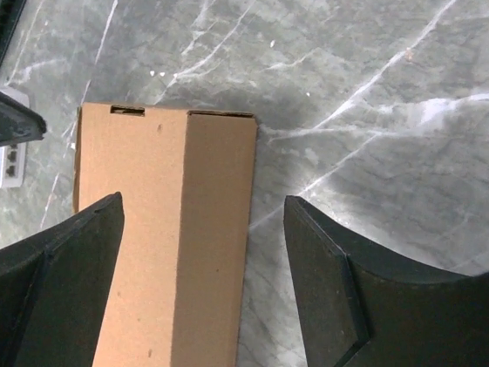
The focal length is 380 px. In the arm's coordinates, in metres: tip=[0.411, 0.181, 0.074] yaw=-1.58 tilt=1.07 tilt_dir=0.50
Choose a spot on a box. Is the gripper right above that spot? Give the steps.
Box: at (172, 157)
Spot straight below the gripper: (286, 192)
Offset right in the picture ~ -0.029 m
Offset up in the picture ~ 0.019 m
Picture right, in the arm's axes = (cos(yaw), sin(yaw)) = (cos(-1.58), sin(-1.58)) = (-0.009, -1.000)
Picture up, in the arm's axes = (-sin(yaw), cos(yaw)) = (1.000, -0.009)
Move = offset right * picture right + offset up * picture up = -0.029 * (-0.009, -1.000) + 0.019 * (1.000, -0.009) = (0.019, 0.029) m
Goal = tip + move = (0.411, 0.181) + (0.019, 0.029) = (0.430, 0.210) m
Length of the move = sqrt(0.019**2 + 0.029**2) = 0.035 m
Lined up (within 0.02 m)? 0.035 >= 0.02, so no
